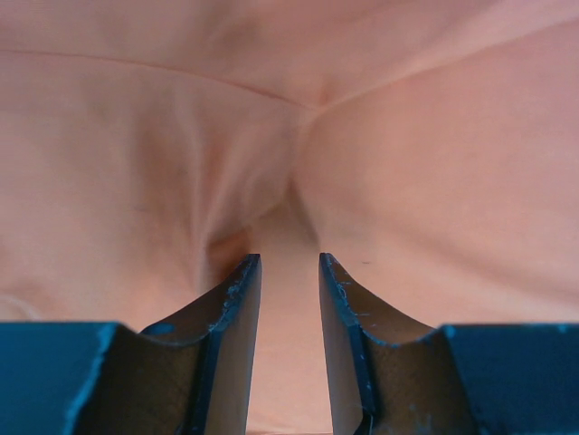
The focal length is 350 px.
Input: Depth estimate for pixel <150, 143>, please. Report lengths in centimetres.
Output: 13
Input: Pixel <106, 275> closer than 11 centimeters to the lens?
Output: Nope.
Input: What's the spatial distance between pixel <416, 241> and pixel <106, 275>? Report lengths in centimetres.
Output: 14
